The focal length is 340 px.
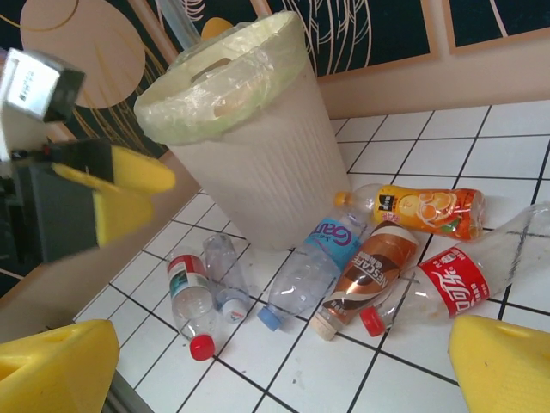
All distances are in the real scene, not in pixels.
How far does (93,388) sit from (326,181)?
0.464 meters

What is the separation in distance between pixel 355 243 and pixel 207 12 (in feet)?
2.337

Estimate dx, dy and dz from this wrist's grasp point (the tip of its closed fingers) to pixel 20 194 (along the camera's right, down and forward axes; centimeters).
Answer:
(-15.0, -4.4, 10.2)

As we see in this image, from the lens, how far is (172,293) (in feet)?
1.707

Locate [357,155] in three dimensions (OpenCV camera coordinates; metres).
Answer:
(0.167, -0.110, 0.683)

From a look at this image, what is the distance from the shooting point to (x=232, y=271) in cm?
58.8

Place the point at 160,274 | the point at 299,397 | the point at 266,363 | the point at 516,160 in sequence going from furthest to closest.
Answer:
the point at 160,274, the point at 516,160, the point at 266,363, the point at 299,397

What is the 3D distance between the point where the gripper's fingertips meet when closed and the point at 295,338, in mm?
368

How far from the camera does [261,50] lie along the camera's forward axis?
38.1cm

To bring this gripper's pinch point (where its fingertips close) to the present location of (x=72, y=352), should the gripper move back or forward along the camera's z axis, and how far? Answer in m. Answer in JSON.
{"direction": "back", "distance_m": 0.018}

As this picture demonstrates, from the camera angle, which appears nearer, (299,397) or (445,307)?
(445,307)

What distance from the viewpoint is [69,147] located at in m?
0.267

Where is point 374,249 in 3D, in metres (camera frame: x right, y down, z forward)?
(0.120, 0.047, 0.410)

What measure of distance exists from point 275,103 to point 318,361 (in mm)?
313

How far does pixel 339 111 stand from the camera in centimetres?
82.4

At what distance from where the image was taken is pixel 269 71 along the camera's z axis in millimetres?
388

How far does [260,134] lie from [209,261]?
0.851 feet

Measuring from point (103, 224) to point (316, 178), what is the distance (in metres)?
0.351

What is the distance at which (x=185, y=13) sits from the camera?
2.849 ft

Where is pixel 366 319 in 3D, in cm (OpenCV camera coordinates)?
(9.9, 11.8, 36.5)

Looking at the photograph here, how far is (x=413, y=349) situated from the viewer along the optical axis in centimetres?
36.0

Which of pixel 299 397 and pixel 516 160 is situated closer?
pixel 299 397

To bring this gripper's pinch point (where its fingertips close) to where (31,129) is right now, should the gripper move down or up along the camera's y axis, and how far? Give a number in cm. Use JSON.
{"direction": "up", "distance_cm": 9.2}

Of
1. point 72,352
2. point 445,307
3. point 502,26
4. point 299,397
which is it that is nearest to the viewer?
point 72,352

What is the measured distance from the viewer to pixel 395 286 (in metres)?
0.398

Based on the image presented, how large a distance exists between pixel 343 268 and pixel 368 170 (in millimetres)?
253

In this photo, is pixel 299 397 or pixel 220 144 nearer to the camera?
pixel 299 397
